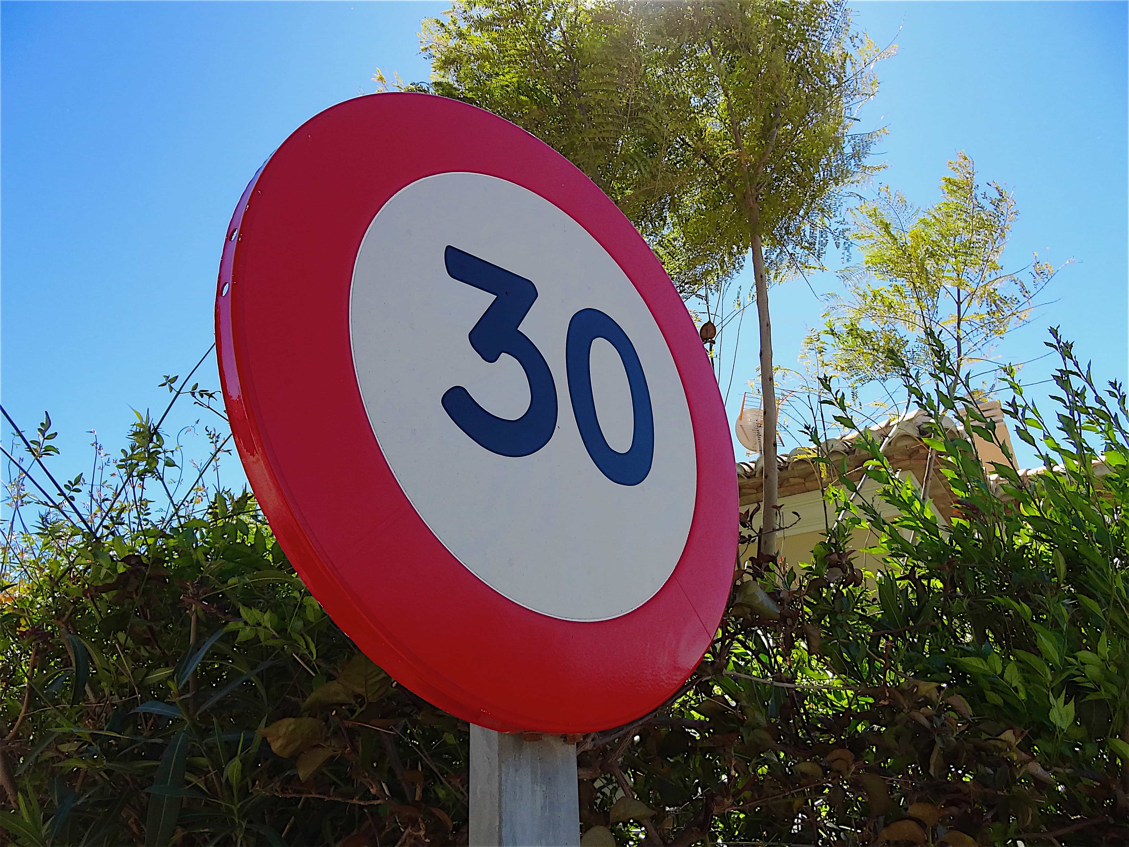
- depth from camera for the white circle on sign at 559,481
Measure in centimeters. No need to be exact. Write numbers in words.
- Ninety-six centimetres
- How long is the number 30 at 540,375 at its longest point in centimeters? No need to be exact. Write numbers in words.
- Twenty-eight centimetres
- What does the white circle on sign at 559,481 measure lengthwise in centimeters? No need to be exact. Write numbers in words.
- Forty-two centimetres
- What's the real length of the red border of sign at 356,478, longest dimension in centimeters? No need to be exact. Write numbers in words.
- Fifty-two centimetres
